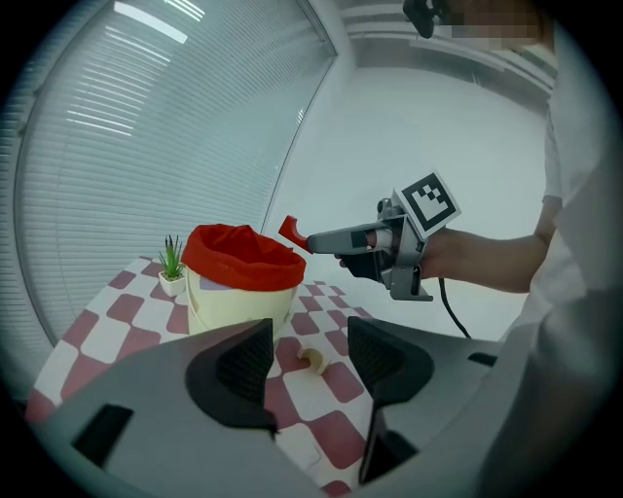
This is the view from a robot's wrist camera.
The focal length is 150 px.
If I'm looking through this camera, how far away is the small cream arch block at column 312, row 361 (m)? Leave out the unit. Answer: 0.249
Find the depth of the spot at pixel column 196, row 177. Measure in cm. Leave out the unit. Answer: 44.5
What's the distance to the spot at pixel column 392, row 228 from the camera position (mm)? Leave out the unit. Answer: 157
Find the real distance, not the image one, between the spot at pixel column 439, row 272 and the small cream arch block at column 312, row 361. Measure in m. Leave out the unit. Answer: 0.270
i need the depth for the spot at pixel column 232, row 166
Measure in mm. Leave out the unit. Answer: 551
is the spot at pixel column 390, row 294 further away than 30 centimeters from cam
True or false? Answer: false
